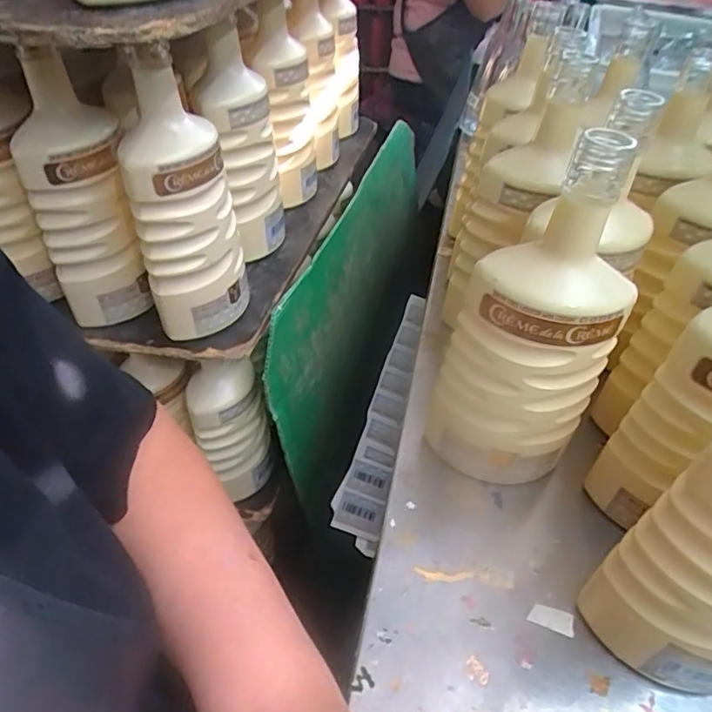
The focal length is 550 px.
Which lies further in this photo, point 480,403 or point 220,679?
point 480,403

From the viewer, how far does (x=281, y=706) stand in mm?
221

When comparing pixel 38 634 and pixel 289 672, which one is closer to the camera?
pixel 38 634

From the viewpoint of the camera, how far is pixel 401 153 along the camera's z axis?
76.9 cm

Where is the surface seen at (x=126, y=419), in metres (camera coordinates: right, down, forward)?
(-0.125, 0.035, 0.299)

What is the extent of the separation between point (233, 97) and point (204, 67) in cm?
3.3

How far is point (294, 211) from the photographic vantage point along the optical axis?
65.0 centimetres

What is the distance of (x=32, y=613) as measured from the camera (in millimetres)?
186

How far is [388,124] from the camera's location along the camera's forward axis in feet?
4.33

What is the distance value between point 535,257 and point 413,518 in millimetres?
204

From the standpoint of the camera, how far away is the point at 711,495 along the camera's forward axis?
248 millimetres

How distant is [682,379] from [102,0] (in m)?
0.41

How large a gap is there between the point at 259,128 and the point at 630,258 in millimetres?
331

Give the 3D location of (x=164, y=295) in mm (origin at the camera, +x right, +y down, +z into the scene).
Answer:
(-162, -51, 464)

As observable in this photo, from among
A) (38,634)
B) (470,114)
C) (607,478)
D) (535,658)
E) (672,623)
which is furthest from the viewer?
(470,114)

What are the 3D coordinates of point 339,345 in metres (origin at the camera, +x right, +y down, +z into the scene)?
(-0.020, -0.014, 0.682)

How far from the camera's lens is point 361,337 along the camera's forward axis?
72.1 centimetres

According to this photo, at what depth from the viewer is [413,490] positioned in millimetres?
417

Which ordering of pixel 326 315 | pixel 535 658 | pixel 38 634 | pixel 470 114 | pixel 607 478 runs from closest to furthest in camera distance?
pixel 38 634 < pixel 535 658 < pixel 607 478 < pixel 326 315 < pixel 470 114

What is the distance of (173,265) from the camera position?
0.45 metres

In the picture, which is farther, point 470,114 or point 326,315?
point 470,114

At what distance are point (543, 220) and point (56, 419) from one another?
0.32 metres

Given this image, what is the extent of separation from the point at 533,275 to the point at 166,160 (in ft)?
0.88
